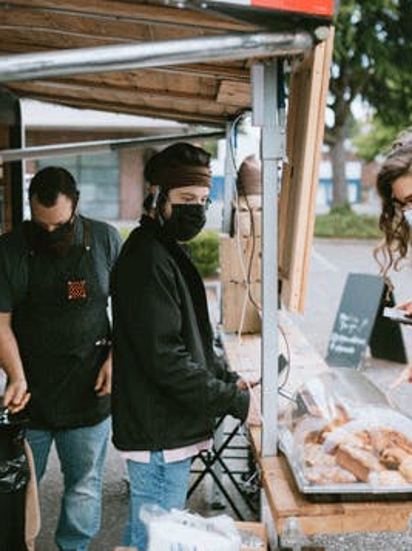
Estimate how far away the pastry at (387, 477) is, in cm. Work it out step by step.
Opposite edges: (368, 480), (406, 480)
Actual span ≈ 11.3 cm
Span in pixels = 406 - 368 = 38 px
Focal length ≈ 740 px
Distance = focal length · actual span / span in pixels = 740 · 11.3 / 38 = 220.1 cm
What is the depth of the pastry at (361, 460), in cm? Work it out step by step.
Opposite edges: (338, 444), (375, 472)
Actual span ≈ 14.2 cm
Span in pixels = √((375 - 338)² + (472 - 444)²) = 46 px
Distance = focal length · actual span / span in pixels = 740 · 14.2 / 46 = 228.4 cm
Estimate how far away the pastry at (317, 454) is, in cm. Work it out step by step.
Opposite edges: (302, 457), (334, 457)
Actual span ≈ 10.2 cm
Span in pixels = 334 - 302 = 32 px
Distance = focal length · actual span / span in pixels = 740 · 10.2 / 32 = 235.9 cm
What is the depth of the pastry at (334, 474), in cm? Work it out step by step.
Opposite edges: (305, 476), (353, 475)
Actual span ≈ 14.5 cm
Span in pixels = √((353 - 305)² + (476 - 475)²) = 48 px
Distance = focal length · actual span / span in pixels = 740 · 14.5 / 48 = 223.5 cm
